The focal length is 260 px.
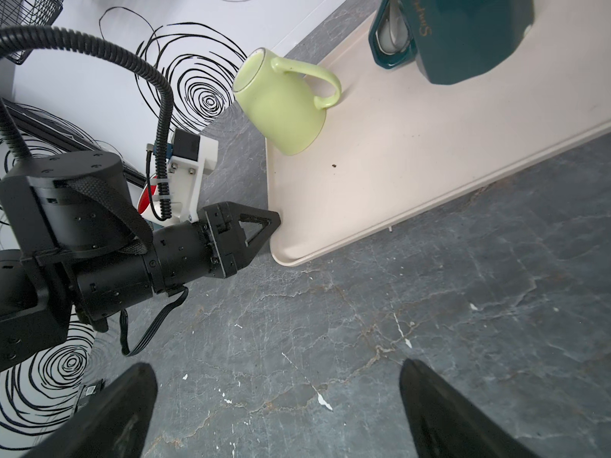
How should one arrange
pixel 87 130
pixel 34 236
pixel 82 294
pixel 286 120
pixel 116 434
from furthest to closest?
pixel 87 130 > pixel 286 120 > pixel 82 294 > pixel 34 236 > pixel 116 434

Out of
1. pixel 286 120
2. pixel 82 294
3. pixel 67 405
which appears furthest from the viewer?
pixel 67 405

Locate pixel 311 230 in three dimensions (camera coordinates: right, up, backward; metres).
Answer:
(0.005, -0.002, -0.287)

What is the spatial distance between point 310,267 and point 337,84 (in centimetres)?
20.0

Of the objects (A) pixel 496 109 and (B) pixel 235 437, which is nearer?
(A) pixel 496 109

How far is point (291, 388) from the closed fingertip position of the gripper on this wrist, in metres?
0.168

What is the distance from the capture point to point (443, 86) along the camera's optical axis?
25.6 cm

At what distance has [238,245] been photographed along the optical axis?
0.244 metres

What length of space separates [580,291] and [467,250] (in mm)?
55

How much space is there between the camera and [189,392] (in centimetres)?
31.9

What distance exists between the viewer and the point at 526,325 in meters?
0.166

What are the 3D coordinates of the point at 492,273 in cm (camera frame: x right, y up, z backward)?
(12.2, -2.7, -18.4)

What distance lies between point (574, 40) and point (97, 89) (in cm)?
84.6

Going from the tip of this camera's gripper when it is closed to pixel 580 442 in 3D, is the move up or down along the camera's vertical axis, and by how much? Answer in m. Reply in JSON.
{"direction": "down", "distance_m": 0.046}

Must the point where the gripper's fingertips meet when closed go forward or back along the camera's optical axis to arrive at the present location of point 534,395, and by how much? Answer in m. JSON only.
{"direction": "forward", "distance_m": 0.059}

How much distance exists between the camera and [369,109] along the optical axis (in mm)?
300

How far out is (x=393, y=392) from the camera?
0.628 ft

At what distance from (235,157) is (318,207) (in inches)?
9.97

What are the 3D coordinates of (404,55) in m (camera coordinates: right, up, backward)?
(0.099, 0.167, -0.276)

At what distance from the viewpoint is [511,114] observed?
21.2cm

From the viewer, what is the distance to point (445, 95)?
25.2 centimetres

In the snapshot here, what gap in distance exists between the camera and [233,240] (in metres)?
0.240

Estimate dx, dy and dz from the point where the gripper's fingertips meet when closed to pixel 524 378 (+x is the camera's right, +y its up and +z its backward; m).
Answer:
(0.132, -0.028, -0.064)

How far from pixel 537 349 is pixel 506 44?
21.1 centimetres

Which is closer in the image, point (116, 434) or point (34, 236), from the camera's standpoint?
point (116, 434)

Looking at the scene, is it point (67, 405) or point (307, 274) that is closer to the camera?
point (307, 274)

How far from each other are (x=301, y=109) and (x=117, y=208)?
0.741 ft
